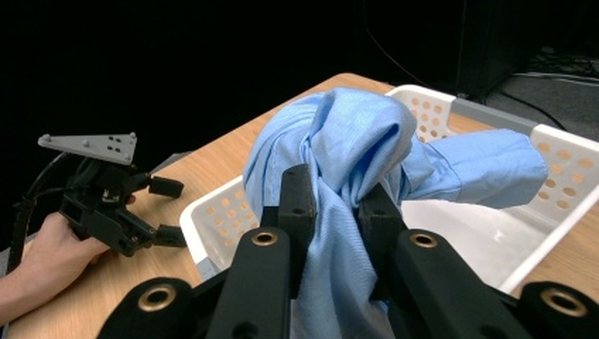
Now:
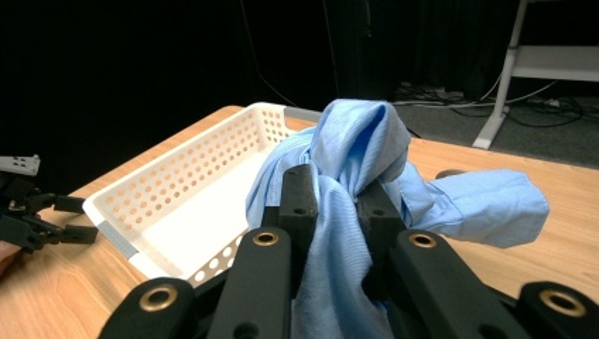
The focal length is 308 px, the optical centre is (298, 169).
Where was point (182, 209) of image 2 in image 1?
hidden
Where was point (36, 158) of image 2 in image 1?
[132, 137]
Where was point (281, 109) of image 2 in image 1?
[448, 102]
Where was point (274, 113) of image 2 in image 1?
[433, 105]
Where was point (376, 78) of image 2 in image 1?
[513, 41]
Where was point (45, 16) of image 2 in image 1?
out of view
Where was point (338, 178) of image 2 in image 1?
moved
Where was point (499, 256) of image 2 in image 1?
out of view
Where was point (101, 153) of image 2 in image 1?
[196, 106]
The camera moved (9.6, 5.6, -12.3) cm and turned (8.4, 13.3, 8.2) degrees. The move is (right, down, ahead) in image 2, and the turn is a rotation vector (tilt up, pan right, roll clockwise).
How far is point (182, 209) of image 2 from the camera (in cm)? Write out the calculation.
Same point in image 1: hidden, so can't triangulate
Depth ≈ 43.9 cm
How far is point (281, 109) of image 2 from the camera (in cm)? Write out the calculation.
Same point in image 1: (448, 102)
Lens distortion: small
With the camera's turn undone = (448, 102) rotated by (-8.4, -13.3, -8.2) degrees = (358, 138)
Disparity in x = 358 − 281 = 77 px
Pixels from centre = 358 − 298 = 60 px
Depth = (focal length × move right − pixels from centre × move ahead) ÷ disparity = (308 × 9.6 − 60 × (-12.3)) ÷ 77 = (2956.8 − (-738)) ÷ 77 = 3694.8 ÷ 77 = 48.0 cm
